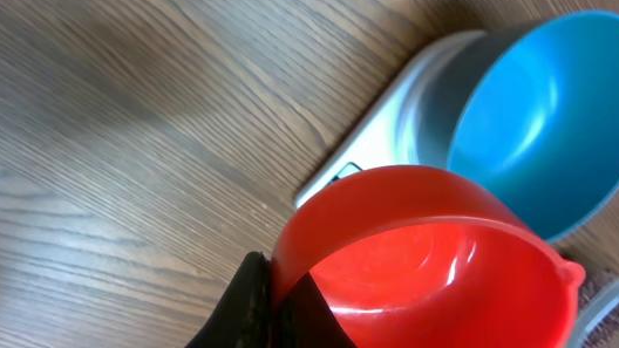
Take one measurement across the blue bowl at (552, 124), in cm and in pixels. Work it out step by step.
Real span ≈ 16.0 cm
Opposite edges: (547, 23), (553, 239)
Span in the image = √((553 - 547)² + (239 - 23)²) = 216 px
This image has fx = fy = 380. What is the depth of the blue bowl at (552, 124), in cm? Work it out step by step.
Distance from the camera = focal length × real span / span in the image = 380 × 16.0 / 216 = 28.1 cm
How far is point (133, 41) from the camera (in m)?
0.253
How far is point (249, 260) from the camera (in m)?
0.087
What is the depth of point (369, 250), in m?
0.096
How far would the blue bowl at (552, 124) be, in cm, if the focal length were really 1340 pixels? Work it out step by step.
Distance from the camera = focal length × real span / span in the image = 1340 × 16.0 / 216 = 99.3 cm
